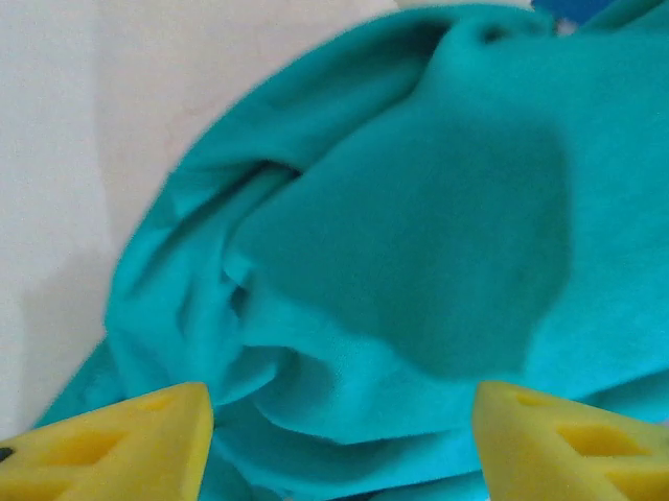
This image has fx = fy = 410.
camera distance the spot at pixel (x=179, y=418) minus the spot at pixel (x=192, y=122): -24.5cm.
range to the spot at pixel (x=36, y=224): 23.0cm.
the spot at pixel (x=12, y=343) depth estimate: 20.0cm.
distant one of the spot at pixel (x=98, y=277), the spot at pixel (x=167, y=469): The spot at pixel (x=98, y=277).
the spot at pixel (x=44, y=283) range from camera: 21.9cm.
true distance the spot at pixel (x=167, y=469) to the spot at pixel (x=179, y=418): 0.9cm.
